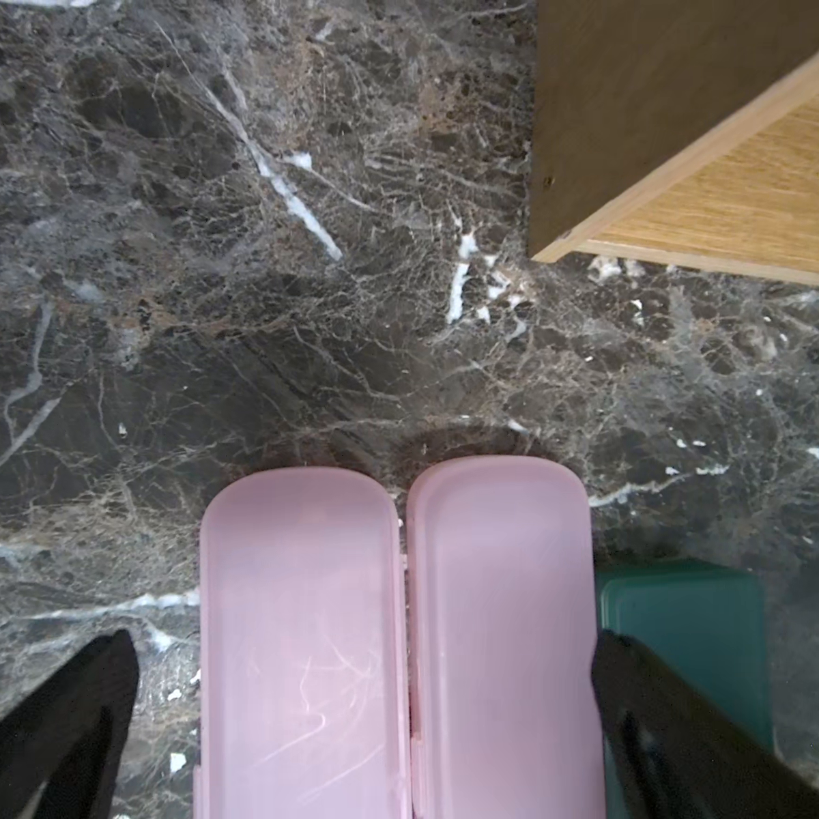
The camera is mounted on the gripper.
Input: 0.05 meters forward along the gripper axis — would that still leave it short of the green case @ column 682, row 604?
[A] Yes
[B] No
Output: A
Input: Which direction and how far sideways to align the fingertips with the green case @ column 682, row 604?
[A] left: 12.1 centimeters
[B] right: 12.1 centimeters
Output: B
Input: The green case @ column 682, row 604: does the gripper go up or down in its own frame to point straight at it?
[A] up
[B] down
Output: B
